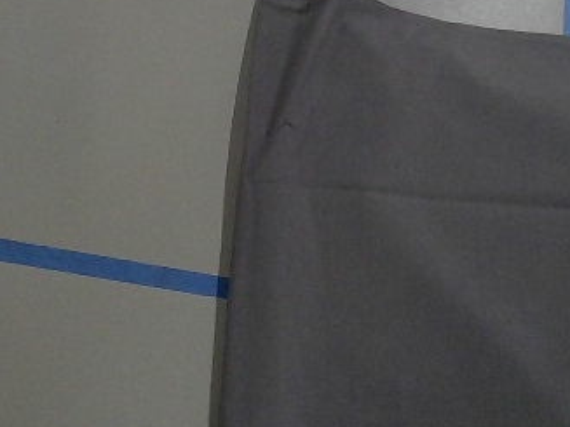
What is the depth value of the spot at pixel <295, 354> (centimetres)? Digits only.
37.9
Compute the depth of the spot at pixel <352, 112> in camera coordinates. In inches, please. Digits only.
16.2
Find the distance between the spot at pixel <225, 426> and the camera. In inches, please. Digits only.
14.4
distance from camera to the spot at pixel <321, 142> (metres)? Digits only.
0.405
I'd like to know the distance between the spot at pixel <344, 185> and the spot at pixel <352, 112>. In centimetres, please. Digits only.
3.9
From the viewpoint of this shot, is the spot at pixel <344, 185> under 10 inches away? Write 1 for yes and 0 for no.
0
